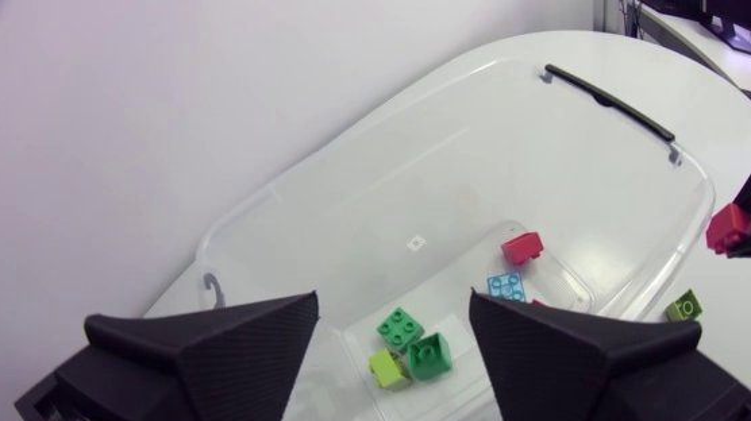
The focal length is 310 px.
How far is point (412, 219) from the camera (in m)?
0.254
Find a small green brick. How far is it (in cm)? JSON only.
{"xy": [400, 329], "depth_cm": 26.7}
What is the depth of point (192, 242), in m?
0.439
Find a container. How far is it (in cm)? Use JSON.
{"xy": [490, 157], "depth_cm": 25.2}
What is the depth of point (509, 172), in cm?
27.3
